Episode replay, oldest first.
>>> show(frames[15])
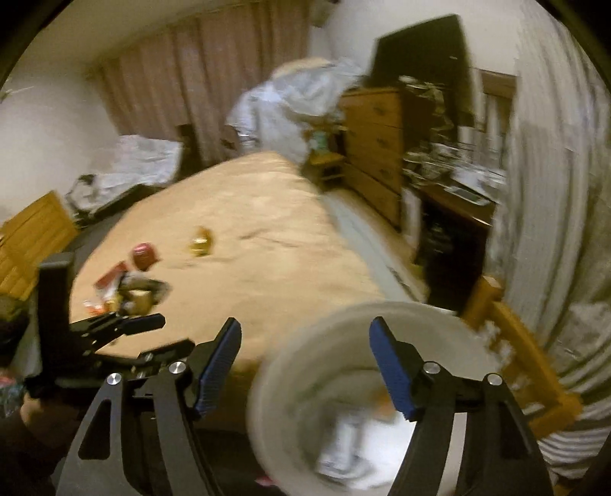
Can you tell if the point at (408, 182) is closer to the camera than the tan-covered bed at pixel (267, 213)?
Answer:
no
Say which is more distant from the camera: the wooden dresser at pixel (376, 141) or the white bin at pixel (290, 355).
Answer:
the wooden dresser
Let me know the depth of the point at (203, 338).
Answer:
approx. 31.1 centimeters
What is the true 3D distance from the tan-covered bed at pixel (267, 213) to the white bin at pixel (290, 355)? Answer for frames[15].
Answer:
approx. 42.3 centimeters
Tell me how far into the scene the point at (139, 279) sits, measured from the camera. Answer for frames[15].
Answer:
approx. 41.0 centimeters
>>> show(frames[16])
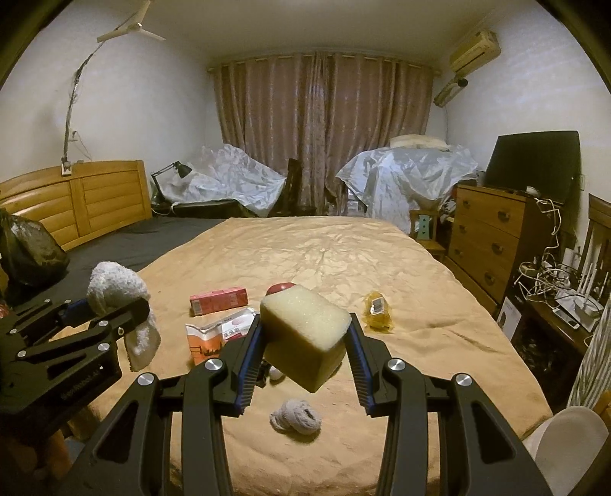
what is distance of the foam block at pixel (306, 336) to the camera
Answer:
approx. 9.6 centimeters
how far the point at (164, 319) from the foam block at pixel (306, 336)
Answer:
approx. 47.9 centimeters
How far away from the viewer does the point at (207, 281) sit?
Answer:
approx. 63.8 centimeters
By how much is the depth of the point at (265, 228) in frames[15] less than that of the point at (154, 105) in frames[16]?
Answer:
88.0 centimeters
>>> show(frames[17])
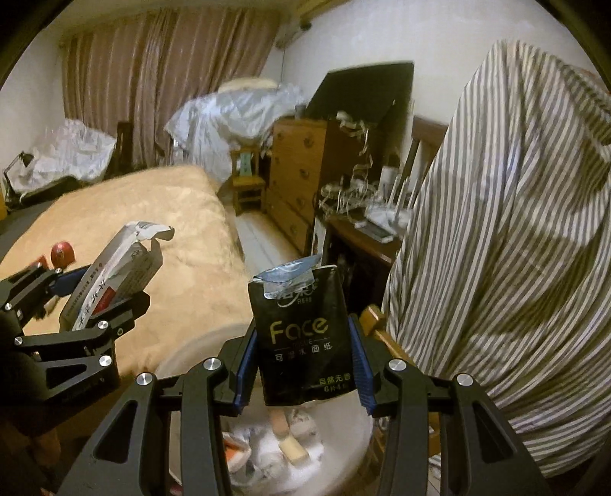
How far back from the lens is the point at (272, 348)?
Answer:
approx. 9.9 centimeters
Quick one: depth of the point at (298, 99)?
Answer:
approx. 179.1 centimeters
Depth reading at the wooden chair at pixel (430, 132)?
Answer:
approx. 83.3 centimeters
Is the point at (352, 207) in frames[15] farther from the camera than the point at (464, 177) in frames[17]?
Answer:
yes
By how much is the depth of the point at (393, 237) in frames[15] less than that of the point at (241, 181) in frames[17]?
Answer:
58.5 centimeters
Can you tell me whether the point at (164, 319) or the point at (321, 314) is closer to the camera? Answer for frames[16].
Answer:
the point at (321, 314)
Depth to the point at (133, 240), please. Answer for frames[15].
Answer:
approx. 74.6 centimeters
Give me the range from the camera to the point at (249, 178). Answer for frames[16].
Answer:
approx. 221.7 centimeters
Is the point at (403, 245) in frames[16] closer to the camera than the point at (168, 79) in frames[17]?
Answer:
yes
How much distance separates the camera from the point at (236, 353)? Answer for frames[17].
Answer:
approx. 8.4 centimeters
